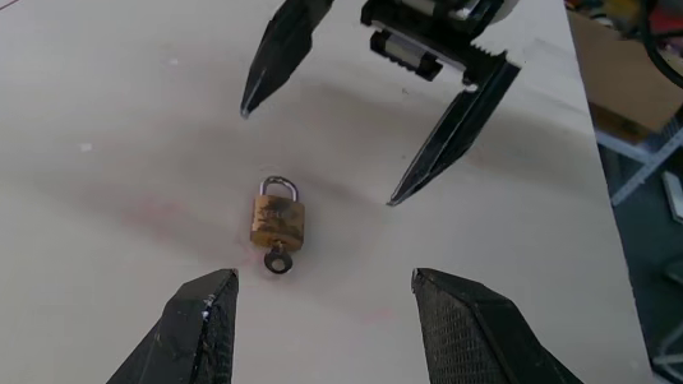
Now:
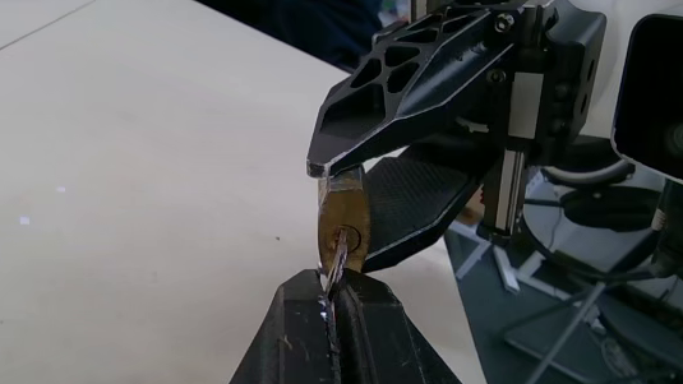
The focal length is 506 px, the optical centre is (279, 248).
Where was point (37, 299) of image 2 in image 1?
[185, 118]
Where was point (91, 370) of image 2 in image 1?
[228, 172]
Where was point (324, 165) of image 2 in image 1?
moved
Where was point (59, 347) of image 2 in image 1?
[203, 153]
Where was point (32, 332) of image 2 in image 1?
[181, 140]
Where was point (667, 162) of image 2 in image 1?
out of view
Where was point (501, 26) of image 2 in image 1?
out of view
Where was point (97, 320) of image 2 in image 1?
[234, 138]
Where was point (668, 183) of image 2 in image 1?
out of view
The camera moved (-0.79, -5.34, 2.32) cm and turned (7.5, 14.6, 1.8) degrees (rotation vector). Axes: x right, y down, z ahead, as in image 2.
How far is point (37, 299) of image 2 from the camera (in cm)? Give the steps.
In image 1: (185, 118)
Lens distortion: small
With the camera's turn undone = (185, 118) rotated by (-7.5, -14.6, -1.8) degrees = (43, 184)
Shift in y = 184 - 299 = -115 px
Pixels from centre = 184 - 248 = -64 px
Depth = (focal length * move down - pixels from centre * move ahead) / shift = (506 * (-5.34) - (-64) * 2.32) / (-115) = (-2702.04 - (-148.48)) / (-115) = -2553.56 / (-115) = 22.2 cm
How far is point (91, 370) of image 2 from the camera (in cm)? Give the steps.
In image 1: (228, 172)
Lens distortion: small
With the camera's turn undone = (228, 172) rotated by (-7.5, -14.6, -1.8) degrees = (91, 240)
Shift in y = 240 - 370 = -130 px
Pixels from centre = 240 - 248 = -8 px
Depth = (focal length * move down - pixels from centre * move ahead) / shift = (506 * (-5.34) - (-8) * 2.32) / (-130) = (-2702.04 - (-18.56)) / (-130) = -2683.48 / (-130) = 20.6 cm
